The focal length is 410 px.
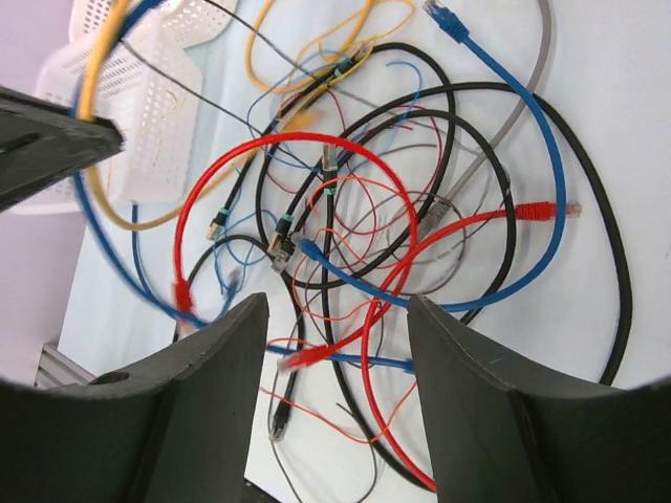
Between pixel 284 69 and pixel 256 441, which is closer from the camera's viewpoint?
pixel 256 441

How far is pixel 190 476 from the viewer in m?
0.073

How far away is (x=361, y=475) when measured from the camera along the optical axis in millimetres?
356

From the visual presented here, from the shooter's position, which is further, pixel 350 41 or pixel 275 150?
pixel 275 150

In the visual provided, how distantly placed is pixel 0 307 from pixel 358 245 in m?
0.653

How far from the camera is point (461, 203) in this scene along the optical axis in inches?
13.52

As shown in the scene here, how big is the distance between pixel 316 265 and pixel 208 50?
39.0 centimetres

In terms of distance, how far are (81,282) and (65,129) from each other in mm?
585

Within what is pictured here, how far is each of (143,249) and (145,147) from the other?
0.182 metres

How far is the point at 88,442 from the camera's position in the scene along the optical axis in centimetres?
4.9

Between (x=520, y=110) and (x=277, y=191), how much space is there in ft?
0.859

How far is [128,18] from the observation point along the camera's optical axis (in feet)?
0.656

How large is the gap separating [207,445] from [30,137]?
19.9cm

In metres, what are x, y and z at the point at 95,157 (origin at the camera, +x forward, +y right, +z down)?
(0.217, -0.131, -0.052)

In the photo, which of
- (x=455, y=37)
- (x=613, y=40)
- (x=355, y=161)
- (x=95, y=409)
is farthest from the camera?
(x=355, y=161)

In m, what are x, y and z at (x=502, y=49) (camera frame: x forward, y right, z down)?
(0.345, 0.138, -0.174)

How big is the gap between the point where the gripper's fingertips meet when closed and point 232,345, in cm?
5.7

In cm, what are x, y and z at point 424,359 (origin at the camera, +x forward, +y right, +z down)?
(11.8, 2.4, 3.0)

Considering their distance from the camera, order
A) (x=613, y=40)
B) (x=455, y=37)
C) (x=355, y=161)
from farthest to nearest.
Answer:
1. (x=355, y=161)
2. (x=455, y=37)
3. (x=613, y=40)

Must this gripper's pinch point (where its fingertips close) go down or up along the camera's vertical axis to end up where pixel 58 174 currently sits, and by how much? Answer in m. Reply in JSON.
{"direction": "up", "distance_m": 0.059}

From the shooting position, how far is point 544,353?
293mm

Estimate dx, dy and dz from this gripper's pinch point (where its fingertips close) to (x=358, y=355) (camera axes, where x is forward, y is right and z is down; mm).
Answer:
(221, 17, 75)

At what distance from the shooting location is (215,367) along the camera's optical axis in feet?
0.283

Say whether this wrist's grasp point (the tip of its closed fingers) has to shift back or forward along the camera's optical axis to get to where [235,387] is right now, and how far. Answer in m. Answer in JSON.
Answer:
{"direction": "back", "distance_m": 0.049}

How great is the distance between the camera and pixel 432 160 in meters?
0.365

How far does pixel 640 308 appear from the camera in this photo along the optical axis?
0.266m

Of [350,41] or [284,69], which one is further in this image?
[284,69]
